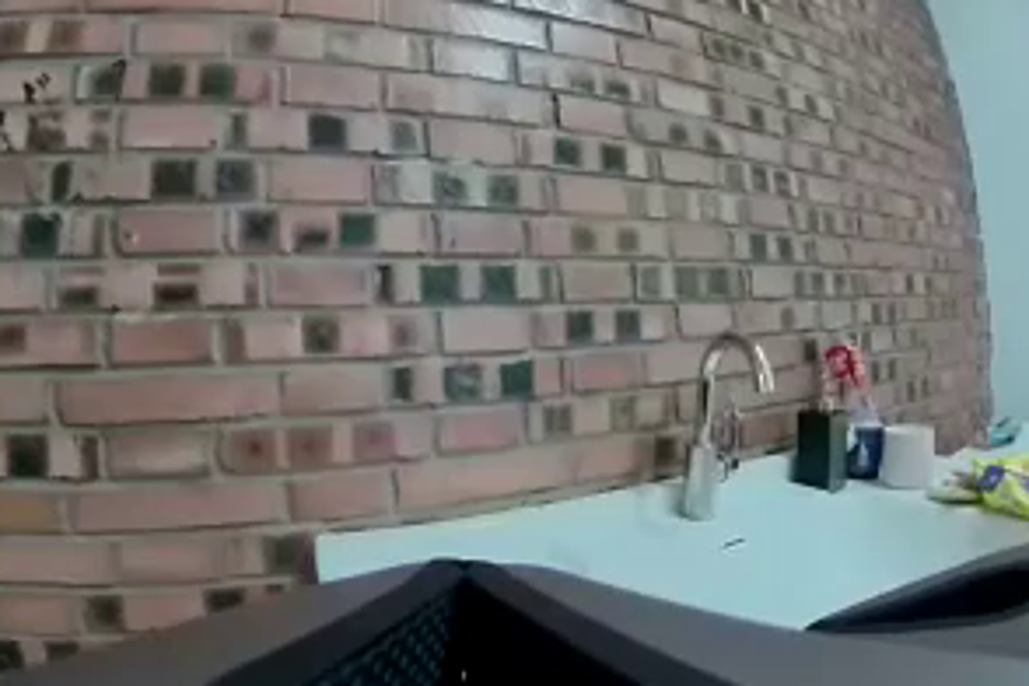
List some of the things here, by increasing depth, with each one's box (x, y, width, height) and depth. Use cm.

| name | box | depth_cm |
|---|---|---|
| silver faucet | [679, 332, 95, 190] | 66.5 |
| black container | [791, 406, 59, 88] | 71.6 |
| dark blue cup | [847, 424, 39, 56] | 73.9 |

